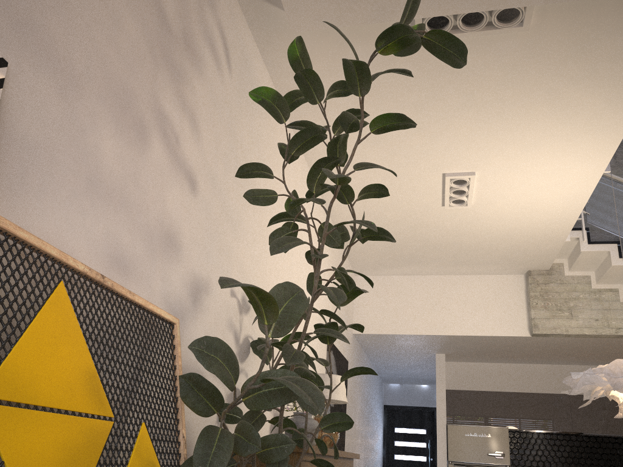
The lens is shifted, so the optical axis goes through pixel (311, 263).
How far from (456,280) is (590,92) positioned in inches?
150

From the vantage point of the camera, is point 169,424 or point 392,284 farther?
point 392,284

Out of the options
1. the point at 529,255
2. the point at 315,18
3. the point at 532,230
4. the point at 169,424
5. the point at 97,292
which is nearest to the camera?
the point at 97,292

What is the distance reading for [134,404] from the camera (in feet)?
5.67

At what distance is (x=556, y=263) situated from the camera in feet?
22.3

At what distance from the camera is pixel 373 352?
839 centimetres

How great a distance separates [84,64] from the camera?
1727mm

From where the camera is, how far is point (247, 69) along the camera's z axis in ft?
10.7

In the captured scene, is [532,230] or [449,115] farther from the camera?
[532,230]

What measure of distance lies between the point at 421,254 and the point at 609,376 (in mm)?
3051

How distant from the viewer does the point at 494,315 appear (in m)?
6.92

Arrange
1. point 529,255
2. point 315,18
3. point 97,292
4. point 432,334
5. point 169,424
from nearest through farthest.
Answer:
point 97,292 < point 169,424 < point 315,18 < point 529,255 < point 432,334

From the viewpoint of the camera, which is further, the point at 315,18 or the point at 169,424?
the point at 315,18

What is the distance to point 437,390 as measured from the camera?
26.0 feet

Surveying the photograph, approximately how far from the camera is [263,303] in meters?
1.51

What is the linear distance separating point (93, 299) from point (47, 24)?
0.84 meters

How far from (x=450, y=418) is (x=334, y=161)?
6386mm

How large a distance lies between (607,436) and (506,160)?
5.43m

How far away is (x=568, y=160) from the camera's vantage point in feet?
14.5

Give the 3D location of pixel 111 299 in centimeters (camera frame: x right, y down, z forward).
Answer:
(-64, 12, 172)

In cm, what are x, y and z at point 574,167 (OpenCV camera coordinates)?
(221, -80, 452)

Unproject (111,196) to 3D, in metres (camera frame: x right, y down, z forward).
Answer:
(-0.69, -0.23, 1.86)

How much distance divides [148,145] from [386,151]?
273cm
